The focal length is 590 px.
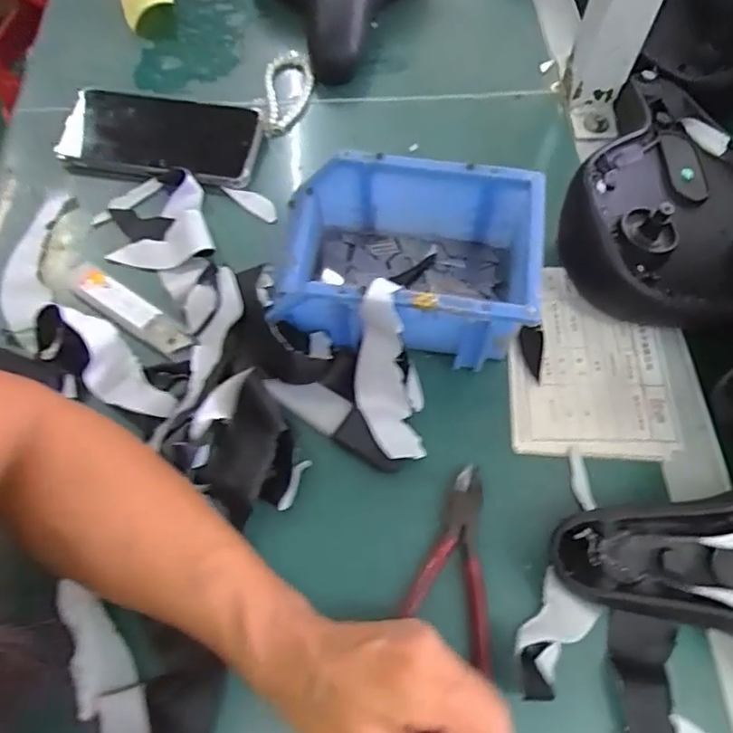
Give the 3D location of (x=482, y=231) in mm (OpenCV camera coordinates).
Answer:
(88, -103, 447)

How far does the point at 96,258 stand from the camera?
46.2 centimetres

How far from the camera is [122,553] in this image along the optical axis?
313 millimetres

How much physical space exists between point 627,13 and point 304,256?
0.320 metres

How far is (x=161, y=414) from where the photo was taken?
1.298 ft

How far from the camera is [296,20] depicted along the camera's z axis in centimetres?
59.0

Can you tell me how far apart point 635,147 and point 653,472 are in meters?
0.236

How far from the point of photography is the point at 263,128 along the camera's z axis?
52.1cm

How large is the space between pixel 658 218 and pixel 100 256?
1.347 feet

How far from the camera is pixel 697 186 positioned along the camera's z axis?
44.4 cm

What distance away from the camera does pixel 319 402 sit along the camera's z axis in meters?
0.397

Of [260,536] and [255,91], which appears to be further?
[255,91]

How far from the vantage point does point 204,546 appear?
1.036ft

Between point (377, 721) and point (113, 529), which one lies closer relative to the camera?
point (377, 721)

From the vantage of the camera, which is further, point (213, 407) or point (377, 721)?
point (213, 407)

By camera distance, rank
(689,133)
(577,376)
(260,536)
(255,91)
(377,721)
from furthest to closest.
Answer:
(255,91)
(689,133)
(577,376)
(260,536)
(377,721)

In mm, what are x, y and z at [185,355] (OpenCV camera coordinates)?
(-130, -8, 421)

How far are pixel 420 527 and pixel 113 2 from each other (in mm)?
629

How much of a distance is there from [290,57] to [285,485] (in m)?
0.421

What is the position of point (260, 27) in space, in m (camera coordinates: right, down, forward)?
(-0.107, -0.341, 0.593)

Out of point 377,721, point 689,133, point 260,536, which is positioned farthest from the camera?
point 689,133

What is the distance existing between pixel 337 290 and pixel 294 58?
33.1cm

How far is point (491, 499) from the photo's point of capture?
1.209ft
